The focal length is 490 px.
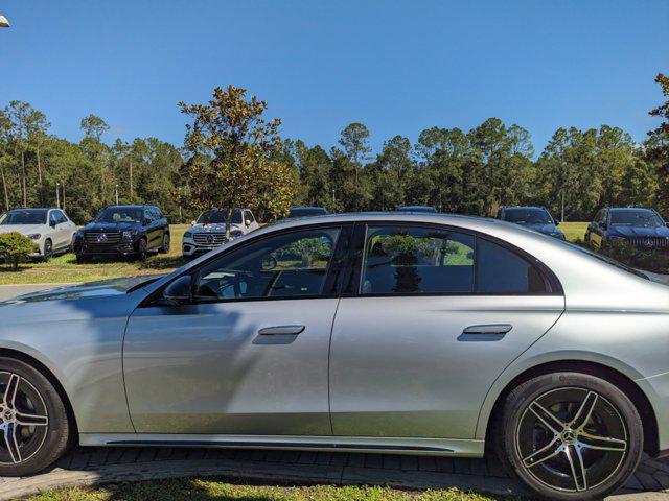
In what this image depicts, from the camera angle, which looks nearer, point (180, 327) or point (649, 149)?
point (180, 327)

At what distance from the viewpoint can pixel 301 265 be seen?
3.27 m

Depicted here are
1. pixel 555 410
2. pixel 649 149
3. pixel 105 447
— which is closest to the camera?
pixel 555 410

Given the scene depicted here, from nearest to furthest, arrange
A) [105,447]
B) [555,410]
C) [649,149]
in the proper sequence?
1. [555,410]
2. [105,447]
3. [649,149]

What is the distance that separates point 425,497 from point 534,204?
74843 millimetres

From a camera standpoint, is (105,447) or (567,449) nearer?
(567,449)

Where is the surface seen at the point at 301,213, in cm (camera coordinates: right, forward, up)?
(-120, 1784, 136)

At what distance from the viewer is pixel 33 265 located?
48.0 feet

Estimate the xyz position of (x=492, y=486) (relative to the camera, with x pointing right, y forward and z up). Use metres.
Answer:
(0.92, 2.84, -1.38)

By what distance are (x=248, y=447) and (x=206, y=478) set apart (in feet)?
1.22

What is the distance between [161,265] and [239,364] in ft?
41.4

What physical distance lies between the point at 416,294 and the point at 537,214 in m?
15.0

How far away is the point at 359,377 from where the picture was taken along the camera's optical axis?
2.69 metres

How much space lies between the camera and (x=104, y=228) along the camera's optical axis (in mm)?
14891

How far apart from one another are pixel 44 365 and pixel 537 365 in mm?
2843

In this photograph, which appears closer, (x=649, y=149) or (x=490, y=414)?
(x=490, y=414)

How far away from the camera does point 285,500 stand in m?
2.72

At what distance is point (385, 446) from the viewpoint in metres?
2.75

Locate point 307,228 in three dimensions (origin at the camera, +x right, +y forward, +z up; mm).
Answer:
(-167, 3064, 141)

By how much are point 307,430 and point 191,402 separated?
27.2 inches

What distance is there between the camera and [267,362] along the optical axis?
2.74 metres

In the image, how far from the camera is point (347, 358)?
8.79 feet

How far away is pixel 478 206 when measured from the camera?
69.6 metres
